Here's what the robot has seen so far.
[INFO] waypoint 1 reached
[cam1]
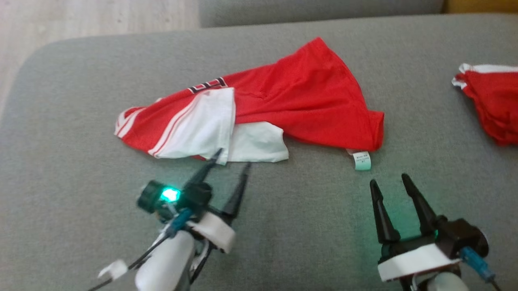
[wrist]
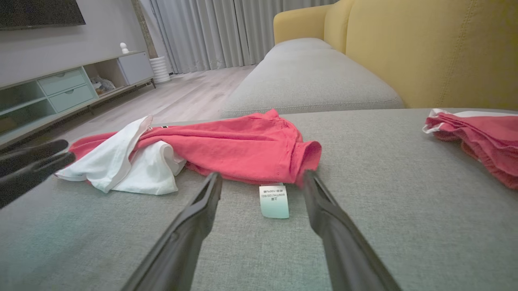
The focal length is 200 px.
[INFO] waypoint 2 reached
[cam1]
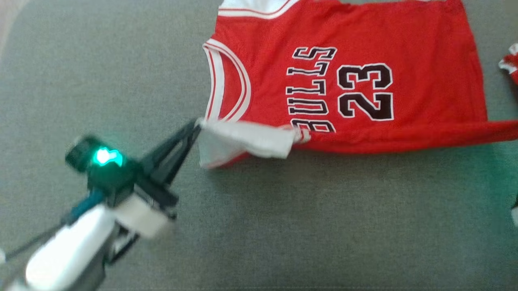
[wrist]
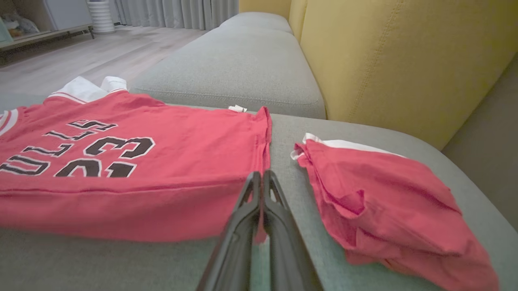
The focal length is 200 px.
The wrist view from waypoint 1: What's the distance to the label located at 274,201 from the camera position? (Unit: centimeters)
Looking through the camera, the label located at 274,201 is about 18.3 cm away.
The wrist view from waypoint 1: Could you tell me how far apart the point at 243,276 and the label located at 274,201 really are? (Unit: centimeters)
In the real scene, the point at 243,276 and the label located at 274,201 are separated by 6.6 cm, point to point.
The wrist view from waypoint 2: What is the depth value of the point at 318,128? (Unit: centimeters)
The point at 318,128 is at a depth of 34.8 cm.
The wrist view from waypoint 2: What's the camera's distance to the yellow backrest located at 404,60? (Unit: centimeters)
The range from the camera to the yellow backrest located at 404,60 is 38.3 cm.
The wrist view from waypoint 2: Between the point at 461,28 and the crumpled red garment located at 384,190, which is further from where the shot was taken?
Ranking the crumpled red garment located at 384,190 and the point at 461,28 by depth, the farther comes out as the point at 461,28.
